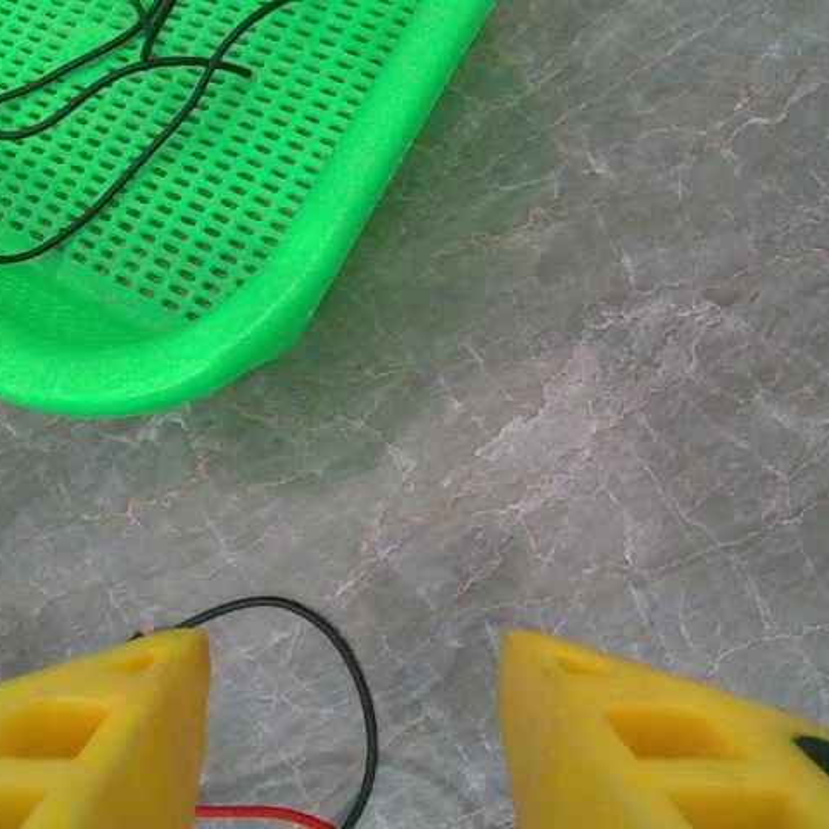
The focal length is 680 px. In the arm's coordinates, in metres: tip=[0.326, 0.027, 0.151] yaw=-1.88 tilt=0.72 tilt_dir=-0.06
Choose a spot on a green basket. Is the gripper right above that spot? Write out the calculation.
Green basket: pixel (202, 272)
Going straight down, the gripper lands at: (441, 613)
Offset right in the picture ≈ -0.087 m
Offset up in the picture ≈ 0.125 m
Picture right, in the arm's axes = (cos(yaw), sin(yaw)) = (cos(-1.88), sin(-1.88)) = (-0.304, -0.953)
Picture up, in the arm's axes = (-sin(yaw), cos(yaw)) = (0.953, -0.304)
Move = offset right · picture right + offset up · picture up = -0.087 · (-0.304, -0.953) + 0.125 · (0.953, -0.304) = (0.146, 0.045) m
Goal = tip + move = (0.326, 0.027) + (0.146, 0.045) = (0.472, 0.072) m
Distance to move = √(0.146² + 0.045²) = 0.153 m
Lined up (within 0.02 m)? 0.153 ≥ 0.02, so no
